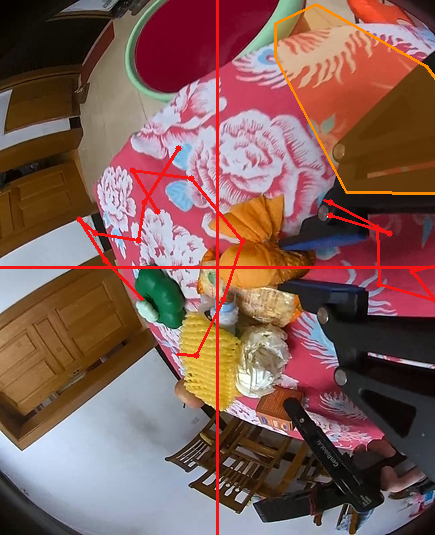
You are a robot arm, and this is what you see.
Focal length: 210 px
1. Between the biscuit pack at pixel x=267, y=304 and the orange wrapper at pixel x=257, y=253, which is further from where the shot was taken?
biscuit pack
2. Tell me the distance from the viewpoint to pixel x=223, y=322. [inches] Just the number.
6
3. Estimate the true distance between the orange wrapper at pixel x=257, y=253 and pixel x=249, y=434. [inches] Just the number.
82
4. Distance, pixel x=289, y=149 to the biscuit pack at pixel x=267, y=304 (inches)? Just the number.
5
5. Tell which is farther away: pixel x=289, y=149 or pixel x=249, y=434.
pixel x=249, y=434
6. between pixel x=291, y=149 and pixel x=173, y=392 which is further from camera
pixel x=173, y=392
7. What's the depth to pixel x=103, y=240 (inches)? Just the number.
60
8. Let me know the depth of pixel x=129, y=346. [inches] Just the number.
67
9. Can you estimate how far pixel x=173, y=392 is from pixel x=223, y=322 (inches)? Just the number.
86
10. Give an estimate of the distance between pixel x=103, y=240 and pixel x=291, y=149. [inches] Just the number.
72
